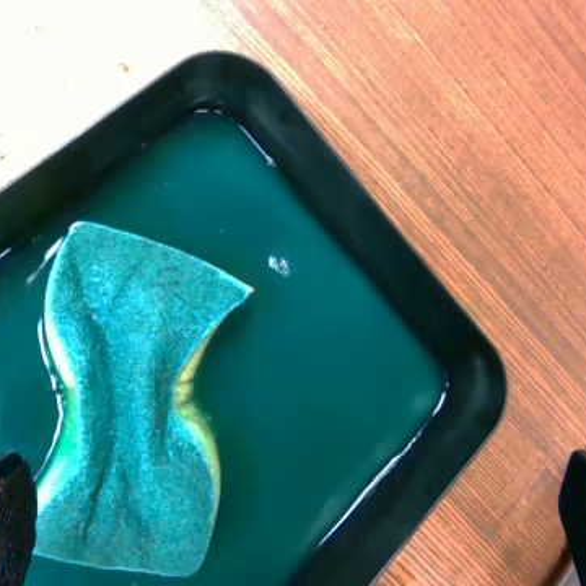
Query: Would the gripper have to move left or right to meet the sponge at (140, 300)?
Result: left
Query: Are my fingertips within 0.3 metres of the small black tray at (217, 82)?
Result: yes
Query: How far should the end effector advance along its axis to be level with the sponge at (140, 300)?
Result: 0.091 metres
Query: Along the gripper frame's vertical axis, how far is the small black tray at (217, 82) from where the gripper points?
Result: up: 0.056 metres
